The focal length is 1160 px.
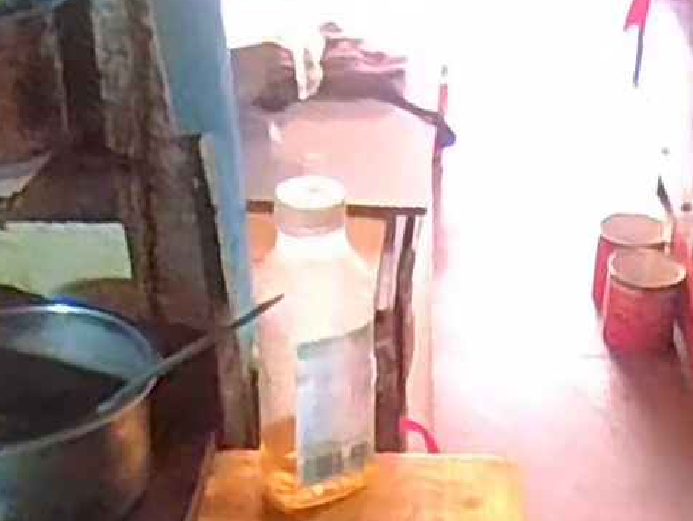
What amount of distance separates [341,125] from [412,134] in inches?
2.91

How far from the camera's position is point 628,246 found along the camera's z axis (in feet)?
7.553

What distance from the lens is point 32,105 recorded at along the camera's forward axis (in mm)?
660

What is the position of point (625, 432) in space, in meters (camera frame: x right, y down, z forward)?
(0.484, 0.299, 1.971)

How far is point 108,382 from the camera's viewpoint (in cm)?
75.6

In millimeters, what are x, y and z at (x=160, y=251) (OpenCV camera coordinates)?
(-107, -4, 708)

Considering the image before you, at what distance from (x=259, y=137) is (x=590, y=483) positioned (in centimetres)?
101.7

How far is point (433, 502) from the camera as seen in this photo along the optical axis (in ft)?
2.397

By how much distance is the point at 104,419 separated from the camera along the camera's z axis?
66.2cm

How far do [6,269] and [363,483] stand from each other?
27.5cm

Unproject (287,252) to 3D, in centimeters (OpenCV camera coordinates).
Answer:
(-3.2, -0.4, 67.3)

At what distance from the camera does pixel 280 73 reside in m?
1.156

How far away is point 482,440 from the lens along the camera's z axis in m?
1.947

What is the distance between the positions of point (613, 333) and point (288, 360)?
1.642 meters

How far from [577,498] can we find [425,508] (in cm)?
127.7

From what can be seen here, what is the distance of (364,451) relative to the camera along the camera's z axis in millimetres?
725

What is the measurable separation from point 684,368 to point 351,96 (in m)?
1.301

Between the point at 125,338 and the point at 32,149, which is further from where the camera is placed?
the point at 125,338

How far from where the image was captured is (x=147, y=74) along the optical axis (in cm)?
65.1
